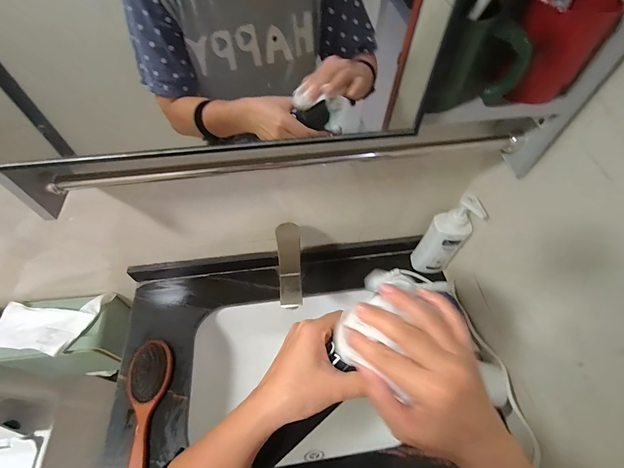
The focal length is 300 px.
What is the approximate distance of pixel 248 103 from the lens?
50.8 centimetres

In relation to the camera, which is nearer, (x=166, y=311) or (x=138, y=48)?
(x=138, y=48)

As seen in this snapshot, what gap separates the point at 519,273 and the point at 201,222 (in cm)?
58.1

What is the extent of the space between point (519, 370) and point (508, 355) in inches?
1.11

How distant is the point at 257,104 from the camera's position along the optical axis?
0.50 m

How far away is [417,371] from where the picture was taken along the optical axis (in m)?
0.24

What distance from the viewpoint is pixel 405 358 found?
0.24 meters

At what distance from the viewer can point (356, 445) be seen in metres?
0.55

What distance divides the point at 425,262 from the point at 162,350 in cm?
57.2

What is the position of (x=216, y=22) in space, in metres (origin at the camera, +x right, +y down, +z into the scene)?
(-0.178, -0.391, 0.564)

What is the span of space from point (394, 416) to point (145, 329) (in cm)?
59.3

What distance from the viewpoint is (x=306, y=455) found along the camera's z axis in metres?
0.56

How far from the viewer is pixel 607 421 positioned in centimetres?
38.0

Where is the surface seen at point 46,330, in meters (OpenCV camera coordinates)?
(-0.589, 0.215, 0.675)

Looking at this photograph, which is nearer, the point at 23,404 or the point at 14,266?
the point at 14,266

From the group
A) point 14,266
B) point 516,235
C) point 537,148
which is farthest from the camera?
point 14,266

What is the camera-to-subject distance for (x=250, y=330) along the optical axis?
2.157ft

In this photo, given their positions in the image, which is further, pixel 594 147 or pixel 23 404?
pixel 23 404

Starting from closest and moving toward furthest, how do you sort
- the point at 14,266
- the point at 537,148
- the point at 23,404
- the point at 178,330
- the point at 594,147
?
1. the point at 594,147
2. the point at 537,148
3. the point at 178,330
4. the point at 14,266
5. the point at 23,404

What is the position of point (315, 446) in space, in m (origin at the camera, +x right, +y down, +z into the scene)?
(0.007, 0.391, 0.561)

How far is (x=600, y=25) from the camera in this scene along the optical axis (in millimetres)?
278

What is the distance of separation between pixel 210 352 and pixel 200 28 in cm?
62.3

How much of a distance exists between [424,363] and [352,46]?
26.36 inches
